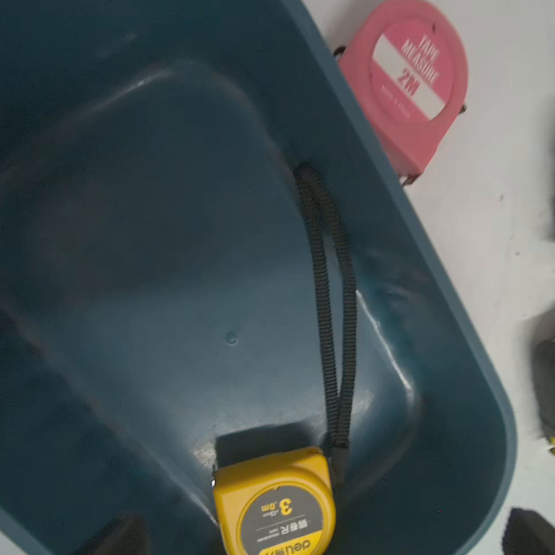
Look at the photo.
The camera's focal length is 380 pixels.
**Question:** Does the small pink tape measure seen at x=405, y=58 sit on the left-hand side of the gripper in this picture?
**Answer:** Nope.

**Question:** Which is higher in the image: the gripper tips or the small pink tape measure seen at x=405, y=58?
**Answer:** The small pink tape measure seen at x=405, y=58.

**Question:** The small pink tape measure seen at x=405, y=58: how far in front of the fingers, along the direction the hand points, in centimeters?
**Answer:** 14.4cm forward.

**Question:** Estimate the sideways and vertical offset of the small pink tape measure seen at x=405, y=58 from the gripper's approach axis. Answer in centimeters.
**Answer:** 5.0cm right and 10.3cm up.

